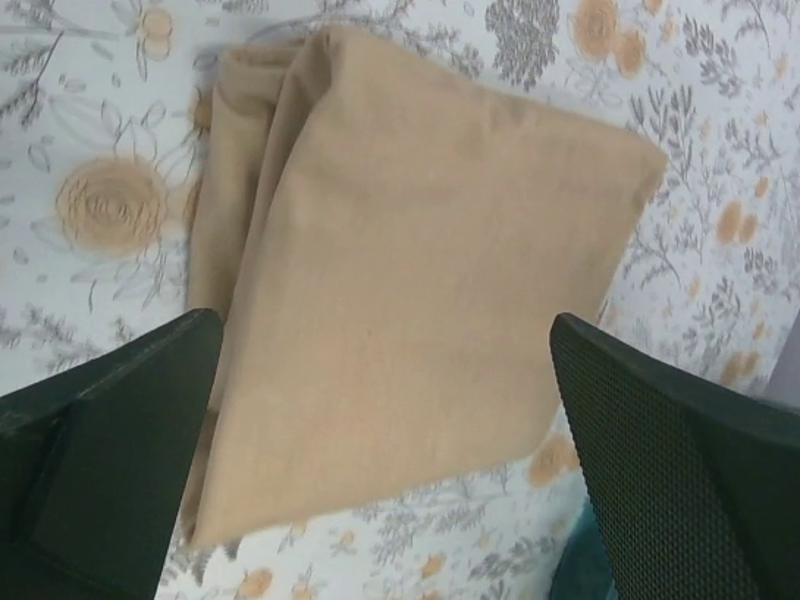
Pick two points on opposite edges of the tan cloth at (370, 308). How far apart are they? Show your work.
Real size ≈ 21.5 cm
Endpoints: (291, 520), (457, 78)
Apparent size = √((457 − 291)² + (520 − 78)²) = 472 px
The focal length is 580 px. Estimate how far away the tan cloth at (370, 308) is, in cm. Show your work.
Depth = focal length × real size / apparent size = 580 × 21.5 / 472 = 26.4 cm
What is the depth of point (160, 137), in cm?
22.5
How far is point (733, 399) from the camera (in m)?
0.088
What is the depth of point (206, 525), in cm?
24.1
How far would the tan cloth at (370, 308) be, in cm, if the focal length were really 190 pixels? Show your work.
Depth = focal length × real size / apparent size = 190 × 21.5 / 472 = 8.7 cm
